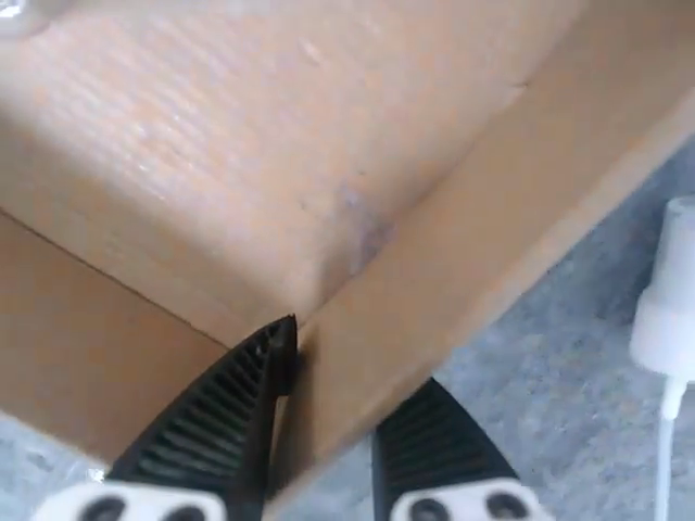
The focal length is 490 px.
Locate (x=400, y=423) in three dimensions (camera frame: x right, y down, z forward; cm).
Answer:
(0.8, 3.2, 9.7)

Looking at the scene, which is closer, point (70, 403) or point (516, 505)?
point (516, 505)

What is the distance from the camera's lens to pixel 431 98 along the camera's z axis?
12.3 centimetres

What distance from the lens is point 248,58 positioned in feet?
0.395

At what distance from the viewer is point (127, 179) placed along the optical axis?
5.10 inches

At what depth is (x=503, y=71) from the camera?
11.9 centimetres

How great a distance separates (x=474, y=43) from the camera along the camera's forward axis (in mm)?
117

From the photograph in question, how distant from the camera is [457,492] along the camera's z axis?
0.080 metres

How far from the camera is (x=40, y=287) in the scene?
0.411 feet

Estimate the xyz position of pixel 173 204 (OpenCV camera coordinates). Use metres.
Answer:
(-0.050, -0.015, 0.133)

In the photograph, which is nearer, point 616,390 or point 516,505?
point 516,505

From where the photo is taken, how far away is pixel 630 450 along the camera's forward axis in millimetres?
153

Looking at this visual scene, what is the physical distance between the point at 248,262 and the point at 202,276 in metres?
0.014

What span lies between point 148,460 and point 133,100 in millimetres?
89

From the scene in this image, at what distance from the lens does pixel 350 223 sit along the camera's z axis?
13.4cm

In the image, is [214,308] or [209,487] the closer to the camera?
[209,487]

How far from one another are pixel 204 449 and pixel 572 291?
0.100 metres

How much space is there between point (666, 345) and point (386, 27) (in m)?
0.102

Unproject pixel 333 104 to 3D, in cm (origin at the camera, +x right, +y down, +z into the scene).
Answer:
(-0.6, -4.0, 12.5)

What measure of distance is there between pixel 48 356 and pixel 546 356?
130 millimetres

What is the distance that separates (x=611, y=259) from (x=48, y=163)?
15.0cm
